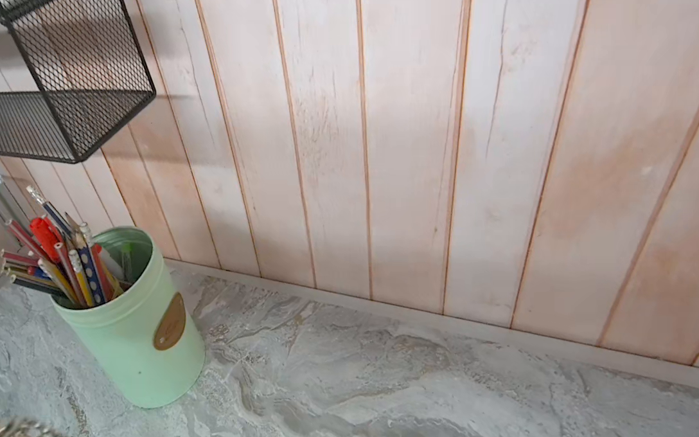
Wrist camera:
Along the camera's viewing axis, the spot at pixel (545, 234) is 42 centimeters out.
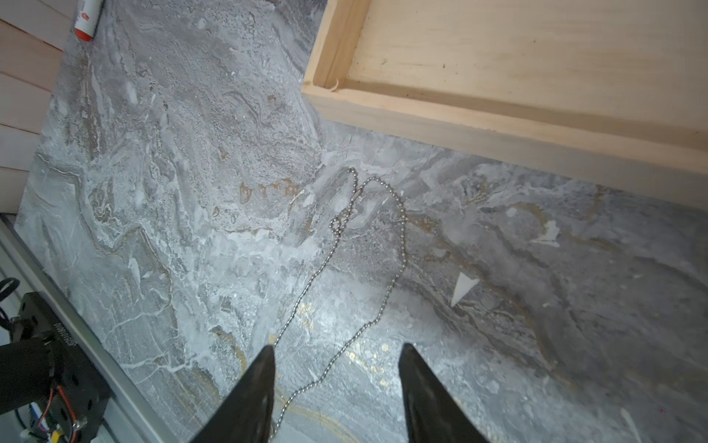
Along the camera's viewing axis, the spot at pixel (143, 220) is 26 centimeters out.
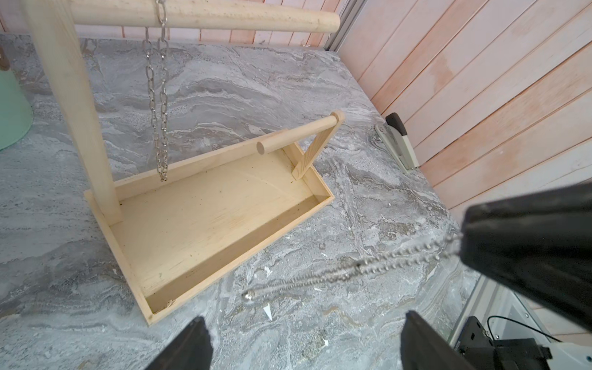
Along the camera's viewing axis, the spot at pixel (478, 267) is 7 centimeters out.
